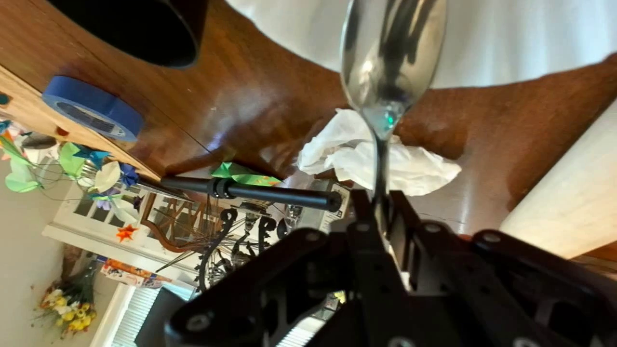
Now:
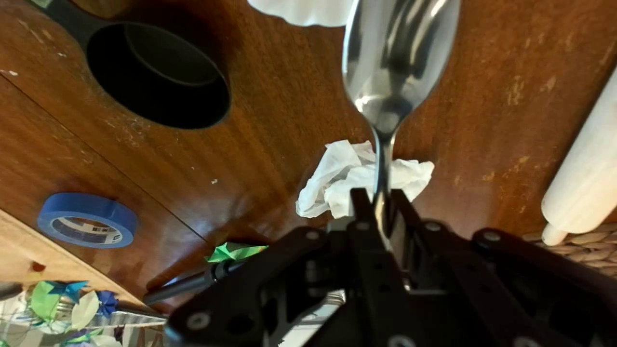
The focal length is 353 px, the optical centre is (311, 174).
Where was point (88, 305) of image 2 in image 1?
[111, 172]
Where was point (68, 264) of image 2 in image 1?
[90, 135]
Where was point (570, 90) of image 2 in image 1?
out of view
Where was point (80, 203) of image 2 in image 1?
[80, 92]
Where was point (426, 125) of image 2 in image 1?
[464, 121]
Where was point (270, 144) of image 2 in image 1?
[271, 90]
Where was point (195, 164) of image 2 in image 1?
[191, 86]
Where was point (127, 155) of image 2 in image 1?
[118, 59]
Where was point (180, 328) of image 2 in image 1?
on the gripper
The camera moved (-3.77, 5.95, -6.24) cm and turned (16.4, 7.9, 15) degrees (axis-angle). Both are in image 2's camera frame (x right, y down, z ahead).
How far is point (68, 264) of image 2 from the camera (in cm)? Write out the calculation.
Match in image 1: (90, 135)
Lens distortion: small
With the camera's turn undone = (90, 135) rotated by (-16.4, -7.9, -15) degrees = (17, 312)
Parallax in x = 17 - 68 = -51 px
Pixels from centre = 17 - 311 = -294 px
Depth = (focal length * move right - pixels from centre * move ahead) / parallax = (353 * (-3.77) - (-294) * (-6.24)) / (-51) = (-1330.81 - 1834.56) / (-51) = -3165.37 / (-51) = 62.1 cm
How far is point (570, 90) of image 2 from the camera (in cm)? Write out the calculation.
Match in image 1: out of view, so can't triangulate
Depth ≈ 29.1 cm
